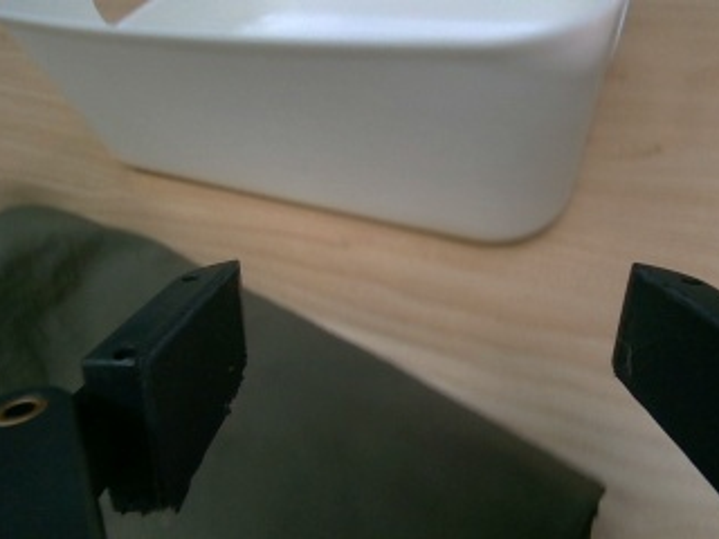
Based on this photo, what's the distance between the tub @ column 356, row 102 and the point at column 176, row 176, in inches? No need to be exact.
Answer: 6
Depth to the cloth @ column 378, row 448, please. Measure in inches. No need to be exact.
Answer: 6
Which object has the greater depth, the point at column 374, row 142 or the point at column 565, row 113?
Answer: point at column 374, row 142
Checking: how far is the point at column 596, row 245 from my camera right now, in inches? No need to be exact.
Answer: 8
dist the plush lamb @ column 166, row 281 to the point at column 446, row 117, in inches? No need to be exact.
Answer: Not found.
